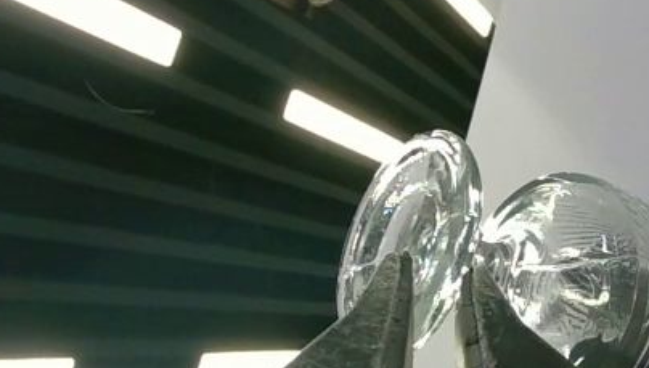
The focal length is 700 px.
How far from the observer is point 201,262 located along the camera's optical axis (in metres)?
2.172

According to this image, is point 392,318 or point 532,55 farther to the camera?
point 532,55

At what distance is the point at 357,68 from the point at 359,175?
1.335 feet

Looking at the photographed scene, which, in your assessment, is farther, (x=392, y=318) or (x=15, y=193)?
(x=15, y=193)

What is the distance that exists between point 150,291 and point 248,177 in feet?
1.447

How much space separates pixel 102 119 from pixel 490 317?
1822 mm

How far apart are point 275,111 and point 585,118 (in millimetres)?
1493

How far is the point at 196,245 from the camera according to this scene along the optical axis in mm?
2142

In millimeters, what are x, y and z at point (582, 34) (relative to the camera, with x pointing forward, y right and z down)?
(866, 335, -195)

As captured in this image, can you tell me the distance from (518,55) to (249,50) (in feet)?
4.301

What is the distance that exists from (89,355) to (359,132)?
3.796ft

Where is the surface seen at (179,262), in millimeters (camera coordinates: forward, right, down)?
(2109, -406, 226)

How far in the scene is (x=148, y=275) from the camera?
203.5 cm

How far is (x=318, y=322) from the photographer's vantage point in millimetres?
2660

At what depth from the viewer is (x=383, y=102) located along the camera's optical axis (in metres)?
2.647

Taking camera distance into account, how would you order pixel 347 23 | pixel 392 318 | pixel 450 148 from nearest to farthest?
pixel 392 318 < pixel 450 148 < pixel 347 23

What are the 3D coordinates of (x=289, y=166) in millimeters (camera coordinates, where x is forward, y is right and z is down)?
(2360, -104, -58)

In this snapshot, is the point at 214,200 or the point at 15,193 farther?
the point at 214,200

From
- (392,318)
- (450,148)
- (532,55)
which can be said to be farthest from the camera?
(532,55)

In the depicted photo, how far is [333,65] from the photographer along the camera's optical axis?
7.867 ft

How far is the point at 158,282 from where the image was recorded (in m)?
2.066

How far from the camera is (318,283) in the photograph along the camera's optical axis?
2608 mm

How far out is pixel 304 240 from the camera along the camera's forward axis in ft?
8.177
